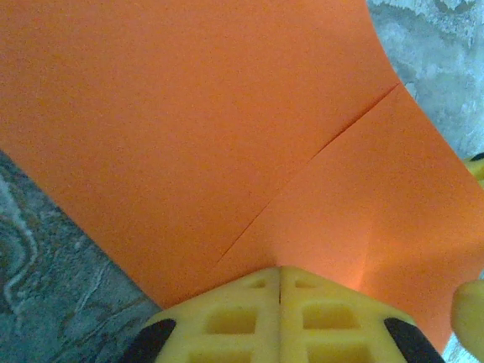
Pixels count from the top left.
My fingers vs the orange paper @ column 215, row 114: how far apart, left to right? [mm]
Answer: 14mm to the left.
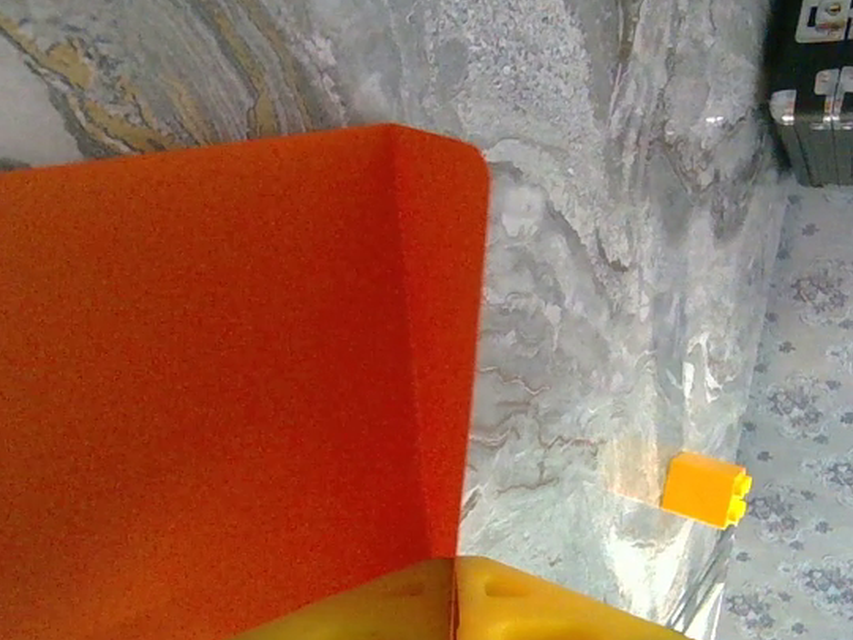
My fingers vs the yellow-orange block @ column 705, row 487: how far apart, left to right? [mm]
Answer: 151mm to the right.
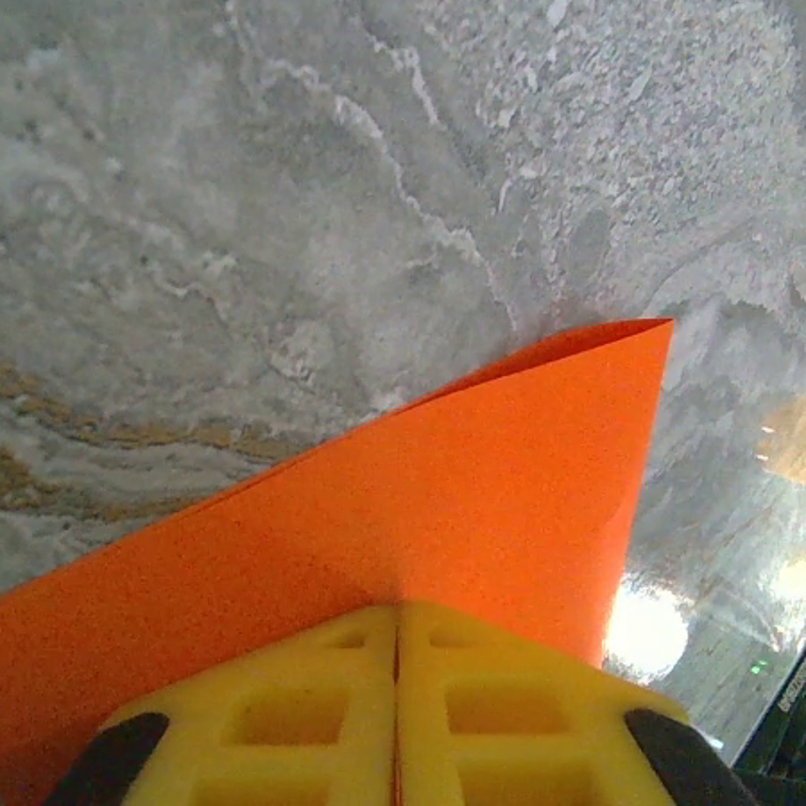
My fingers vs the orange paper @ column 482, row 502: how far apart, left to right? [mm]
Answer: 12mm to the right.
